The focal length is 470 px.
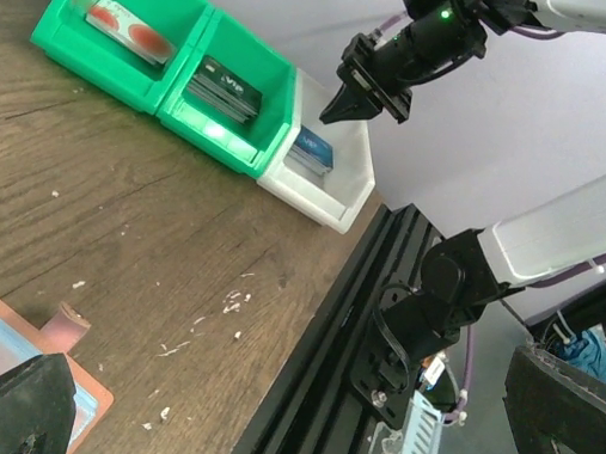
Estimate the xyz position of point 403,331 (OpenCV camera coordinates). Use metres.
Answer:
(0.099, 0.103, 0.472)

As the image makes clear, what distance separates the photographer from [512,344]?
70.5 centimetres

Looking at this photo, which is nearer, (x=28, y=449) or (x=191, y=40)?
(x=28, y=449)

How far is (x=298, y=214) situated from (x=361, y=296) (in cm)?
11.8

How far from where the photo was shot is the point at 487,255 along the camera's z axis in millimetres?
415

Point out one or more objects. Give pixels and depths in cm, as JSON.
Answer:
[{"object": "black rail", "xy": [342, 373], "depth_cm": 43.6}]

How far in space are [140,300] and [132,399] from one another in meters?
0.073

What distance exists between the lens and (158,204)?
1.349ft

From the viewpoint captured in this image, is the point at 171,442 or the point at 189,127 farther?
the point at 189,127

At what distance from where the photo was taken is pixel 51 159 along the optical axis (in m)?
0.364

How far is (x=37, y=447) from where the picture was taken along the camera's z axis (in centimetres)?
8.2

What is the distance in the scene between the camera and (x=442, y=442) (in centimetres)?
47.2

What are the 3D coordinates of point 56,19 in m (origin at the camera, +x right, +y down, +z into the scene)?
(-0.211, -0.178, 0.385)

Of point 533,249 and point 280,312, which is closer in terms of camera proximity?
point 533,249

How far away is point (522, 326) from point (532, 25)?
0.500 m

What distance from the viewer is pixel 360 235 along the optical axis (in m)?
0.612

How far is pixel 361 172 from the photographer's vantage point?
553 millimetres

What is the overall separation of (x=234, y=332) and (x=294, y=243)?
0.491 feet
